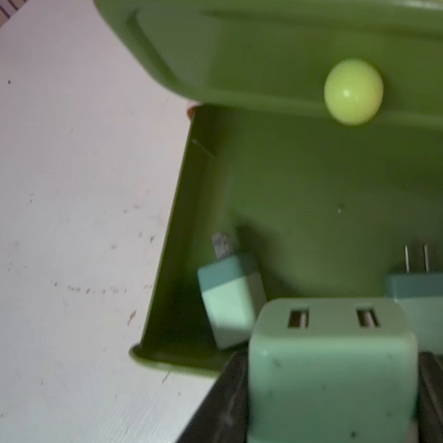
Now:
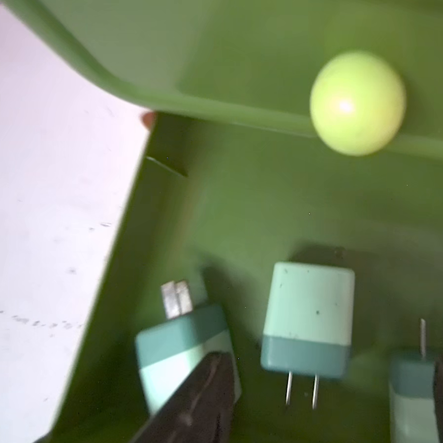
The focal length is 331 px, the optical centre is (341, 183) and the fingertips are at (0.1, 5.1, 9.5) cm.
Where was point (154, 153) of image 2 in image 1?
[196, 137]
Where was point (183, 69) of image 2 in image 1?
[232, 74]
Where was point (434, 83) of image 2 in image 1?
[403, 76]
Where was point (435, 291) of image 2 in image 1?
[415, 225]
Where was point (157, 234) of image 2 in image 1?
[199, 201]
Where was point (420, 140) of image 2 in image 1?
[396, 113]
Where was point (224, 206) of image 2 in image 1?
[250, 177]
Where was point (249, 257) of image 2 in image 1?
[273, 216]
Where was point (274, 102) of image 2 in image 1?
[298, 92]
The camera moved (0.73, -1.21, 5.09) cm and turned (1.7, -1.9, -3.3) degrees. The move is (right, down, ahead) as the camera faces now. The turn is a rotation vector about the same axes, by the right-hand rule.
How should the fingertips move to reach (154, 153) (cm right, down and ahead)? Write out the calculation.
Match in image 1: (196, 137)
Lens distortion: small
Without the rotation = (196, 137) rotated by (-1.7, 1.9, 3.3) degrees = (212, 140)
Parallax in x = 212 - 154 = 58 px
Pixels from centre = 212 - 341 = -129 px
Depth = (focal length * move right - pixels from centre * move ahead) / parallax = (331 * 0.73 - (-129) * 5.09) / 58 = (241.63 - (-656.61)) / 58 = 898.24 / 58 = 15.5 cm
Right of the camera = (x - centre x) * depth / focal length = (154 - 341) * 15.5 / 331 = -8.8 cm
Down from the camera = (y - centre y) * depth / focal length = (153 - 183) * 15.5 / 331 = -1.4 cm
From the fingertips = (right, down, depth) - fingertips = (-8.8, -1.4, 15.5) - (0.1, 5.1, 9.5) = (-8.9, -6.5, 6.0) cm
Would closing now pinch that exact spot? no
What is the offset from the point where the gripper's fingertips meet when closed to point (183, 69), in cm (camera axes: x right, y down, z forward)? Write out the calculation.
Match in image 1: (232, 74)
Lens distortion: small
Without the rotation = (232, 74) rotated by (-1.7, 1.9, 3.3) degrees = (251, 80)
Parallax in x = 251 - 183 = 68 px
Pixels from centre = 251 - 341 = -90 px
Depth = (focal length * move right - pixels from centre * move ahead) / parallax = (331 * 0.73 - (-90) * 5.09) / 68 = (241.63 - (-458.1)) / 68 = 699.73 / 68 = 10.3 cm
Right of the camera ≈ -4.9 cm
Down from the camera ≈ -3.3 cm
From the fingertips = (right, down, depth) - fingertips = (-4.9, -3.3, 10.3) - (0.1, 5.1, 9.5) = (-5.0, -8.4, 0.8) cm
Would closing now pinch that exact spot? no
